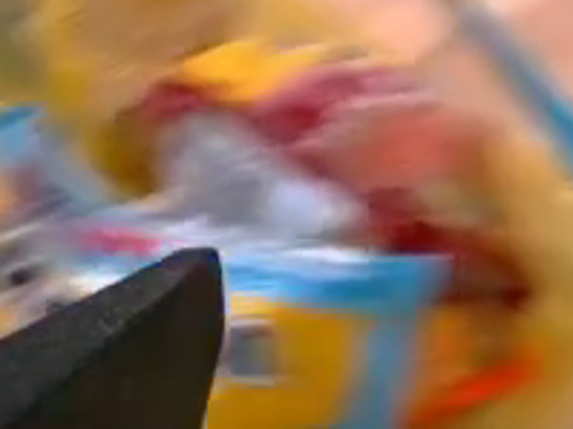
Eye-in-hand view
> camera to the spot at column 545, row 131 distance pls
372 mm
> camera to the spot at column 10, row 202 distance pls
244 mm
> camera to the spot at column 511, row 246 distance pls
295 mm
> camera to the spot at column 93, row 41 distance pls
327 mm
> camera to the spot at column 300, row 217 distance pls
237 mm
> camera to the spot at column 249, row 67 distance pls
257 mm
